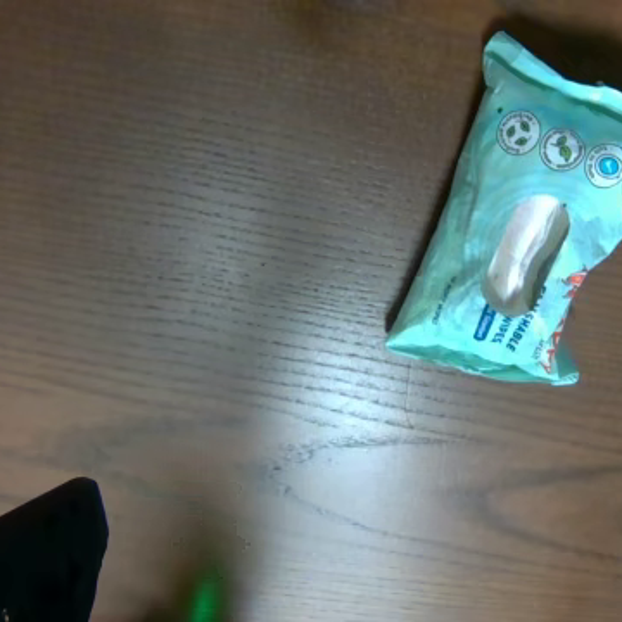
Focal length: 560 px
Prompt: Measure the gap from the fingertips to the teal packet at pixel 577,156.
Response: 13.7 cm

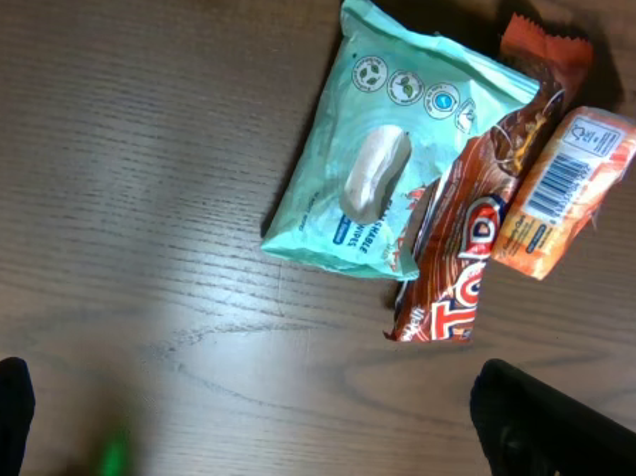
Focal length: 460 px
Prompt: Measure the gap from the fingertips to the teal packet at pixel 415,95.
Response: 13.5 cm

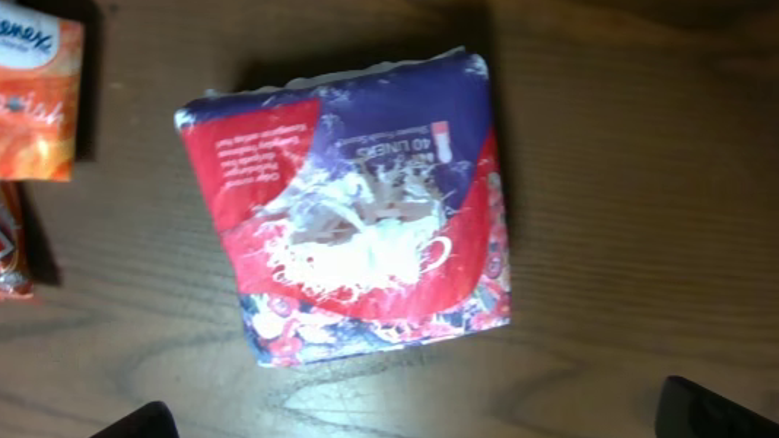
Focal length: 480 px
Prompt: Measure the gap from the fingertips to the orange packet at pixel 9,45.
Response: 22.8 cm

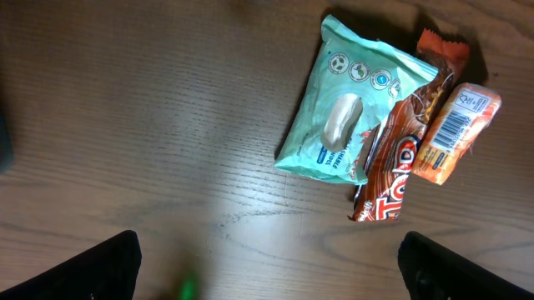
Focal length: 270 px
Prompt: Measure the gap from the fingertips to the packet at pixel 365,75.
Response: 13.5 cm

